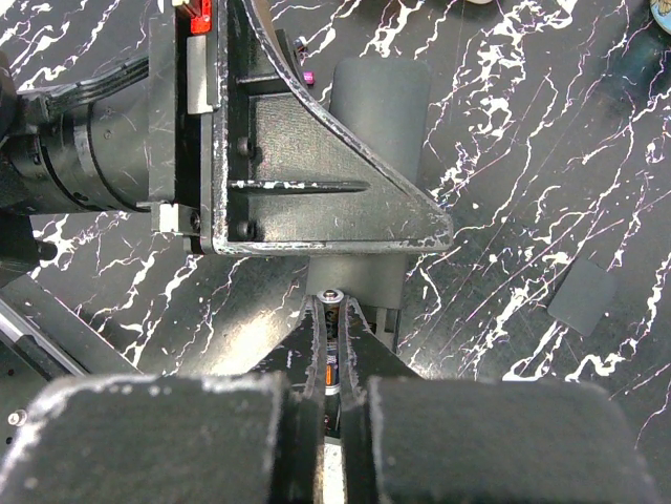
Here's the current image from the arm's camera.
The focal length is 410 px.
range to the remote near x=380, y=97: 15.2 centimetres.
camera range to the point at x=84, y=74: 43.8 centimetres.
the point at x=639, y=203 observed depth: 34.7 centimetres.
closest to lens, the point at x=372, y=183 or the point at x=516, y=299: The point at x=372, y=183.
